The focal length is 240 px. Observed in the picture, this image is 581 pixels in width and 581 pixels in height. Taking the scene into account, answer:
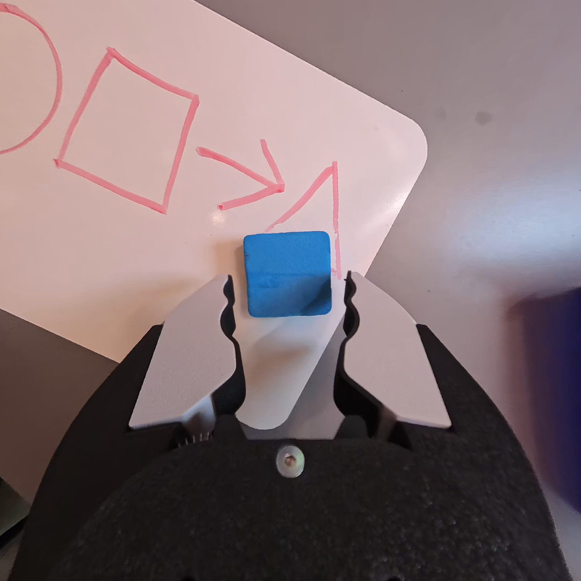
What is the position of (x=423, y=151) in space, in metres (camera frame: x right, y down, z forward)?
(0.085, -0.088, 0.155)

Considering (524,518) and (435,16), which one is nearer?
(524,518)

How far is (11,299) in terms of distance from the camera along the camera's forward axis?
0.554ft

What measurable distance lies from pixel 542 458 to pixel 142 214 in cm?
33.3

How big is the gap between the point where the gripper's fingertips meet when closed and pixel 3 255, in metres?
0.196

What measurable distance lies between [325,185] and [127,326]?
0.166 m

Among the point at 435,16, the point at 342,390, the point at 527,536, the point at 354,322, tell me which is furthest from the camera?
the point at 435,16

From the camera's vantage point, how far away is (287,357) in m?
0.172

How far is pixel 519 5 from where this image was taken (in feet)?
0.473

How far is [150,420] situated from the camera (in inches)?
2.38

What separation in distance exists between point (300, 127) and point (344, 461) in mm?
173

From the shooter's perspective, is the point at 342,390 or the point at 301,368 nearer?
the point at 342,390

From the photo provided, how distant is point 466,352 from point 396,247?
90 millimetres

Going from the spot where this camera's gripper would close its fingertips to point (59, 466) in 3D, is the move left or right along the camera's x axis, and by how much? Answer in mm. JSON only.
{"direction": "left", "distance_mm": 49}

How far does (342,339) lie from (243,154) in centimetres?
13.8

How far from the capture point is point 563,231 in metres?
0.160

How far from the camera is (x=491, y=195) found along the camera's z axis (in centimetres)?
15.8

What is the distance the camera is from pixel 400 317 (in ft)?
0.307

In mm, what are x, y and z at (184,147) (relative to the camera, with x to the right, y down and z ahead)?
(-68, -91, 156)

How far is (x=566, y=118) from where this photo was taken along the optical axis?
0.151m

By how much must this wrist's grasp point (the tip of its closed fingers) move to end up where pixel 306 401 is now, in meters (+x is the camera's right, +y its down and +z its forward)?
(0.012, 0.088, 0.032)

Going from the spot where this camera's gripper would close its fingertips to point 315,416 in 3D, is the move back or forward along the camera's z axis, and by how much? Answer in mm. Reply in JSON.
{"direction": "forward", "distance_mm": 34}

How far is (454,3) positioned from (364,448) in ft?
0.782

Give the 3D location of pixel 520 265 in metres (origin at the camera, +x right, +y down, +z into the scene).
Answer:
(0.153, -0.017, 0.163)

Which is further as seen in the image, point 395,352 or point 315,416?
point 315,416

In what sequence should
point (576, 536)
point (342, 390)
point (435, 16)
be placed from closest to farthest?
point (342, 390) < point (435, 16) < point (576, 536)

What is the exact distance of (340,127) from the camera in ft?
0.504
